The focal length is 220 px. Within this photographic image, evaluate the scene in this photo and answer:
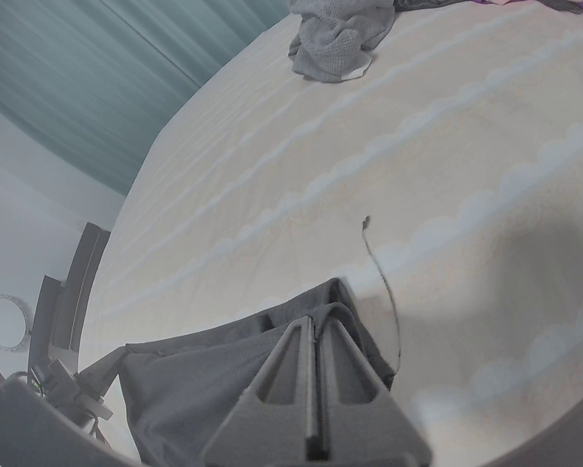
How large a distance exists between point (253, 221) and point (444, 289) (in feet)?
0.511

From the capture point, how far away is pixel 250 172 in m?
0.234

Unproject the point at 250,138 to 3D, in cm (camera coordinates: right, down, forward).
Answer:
(-5.6, -12.5, 27.0)

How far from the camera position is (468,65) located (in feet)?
0.358

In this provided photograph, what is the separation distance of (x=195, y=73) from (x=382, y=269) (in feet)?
5.414

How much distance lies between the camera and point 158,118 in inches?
55.70

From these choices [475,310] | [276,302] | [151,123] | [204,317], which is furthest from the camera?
[151,123]

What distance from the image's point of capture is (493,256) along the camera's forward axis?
0.078 meters

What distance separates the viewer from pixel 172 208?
1.161 feet

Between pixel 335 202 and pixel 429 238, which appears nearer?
pixel 429 238

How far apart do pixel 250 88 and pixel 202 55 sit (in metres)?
1.174

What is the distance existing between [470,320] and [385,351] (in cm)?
4.3

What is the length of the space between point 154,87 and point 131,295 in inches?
61.50

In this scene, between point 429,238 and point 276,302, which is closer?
point 429,238

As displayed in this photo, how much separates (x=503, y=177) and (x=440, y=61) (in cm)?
13.1

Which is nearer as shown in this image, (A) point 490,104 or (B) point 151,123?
(A) point 490,104

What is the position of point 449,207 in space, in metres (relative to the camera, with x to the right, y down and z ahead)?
(0.085, -0.012, 0.098)

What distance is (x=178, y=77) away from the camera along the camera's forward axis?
3.815 ft

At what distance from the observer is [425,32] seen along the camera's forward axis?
0.493 feet

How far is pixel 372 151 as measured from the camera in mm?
143

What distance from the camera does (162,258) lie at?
0.302 m

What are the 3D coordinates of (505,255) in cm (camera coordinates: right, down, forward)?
(9.9, 1.3, 7.4)

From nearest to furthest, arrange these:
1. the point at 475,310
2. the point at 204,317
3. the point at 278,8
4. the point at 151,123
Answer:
the point at 475,310
the point at 204,317
the point at 278,8
the point at 151,123
